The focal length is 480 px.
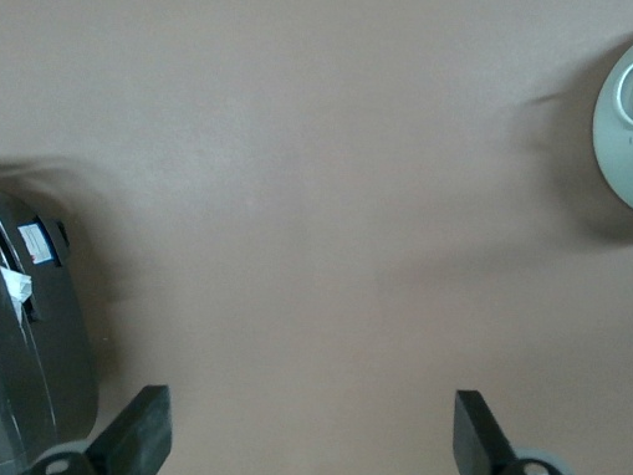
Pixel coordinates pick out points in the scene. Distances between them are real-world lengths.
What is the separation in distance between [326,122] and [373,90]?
7.2cm

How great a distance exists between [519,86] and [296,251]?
35.5cm

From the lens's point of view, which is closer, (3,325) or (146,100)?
(3,325)

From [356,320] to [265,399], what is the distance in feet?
0.541

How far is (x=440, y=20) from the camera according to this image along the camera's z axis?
23.21 inches

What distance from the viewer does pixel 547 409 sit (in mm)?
646

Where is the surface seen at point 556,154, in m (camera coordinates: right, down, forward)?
(0.311, -0.107, 0.604)

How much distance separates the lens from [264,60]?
1.979 feet

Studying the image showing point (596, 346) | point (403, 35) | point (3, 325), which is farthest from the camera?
point (596, 346)

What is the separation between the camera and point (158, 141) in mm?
620

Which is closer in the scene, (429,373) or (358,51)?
(358,51)

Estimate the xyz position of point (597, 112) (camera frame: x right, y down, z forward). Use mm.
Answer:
(351, -156, 578)

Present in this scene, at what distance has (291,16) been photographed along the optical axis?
595 millimetres

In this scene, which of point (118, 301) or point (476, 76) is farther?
point (118, 301)

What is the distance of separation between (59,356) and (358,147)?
419 millimetres

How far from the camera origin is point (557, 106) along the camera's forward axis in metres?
0.597

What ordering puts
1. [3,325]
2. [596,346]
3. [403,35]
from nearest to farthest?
[3,325]
[403,35]
[596,346]

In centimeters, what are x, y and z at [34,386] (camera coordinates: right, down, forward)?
(-28.3, 14.9, 49.8)

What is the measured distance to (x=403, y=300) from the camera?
2.080ft

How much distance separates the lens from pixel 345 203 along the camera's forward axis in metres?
0.621

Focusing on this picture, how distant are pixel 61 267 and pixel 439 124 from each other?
485 millimetres

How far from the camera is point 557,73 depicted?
1.942ft

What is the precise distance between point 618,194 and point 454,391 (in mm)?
334
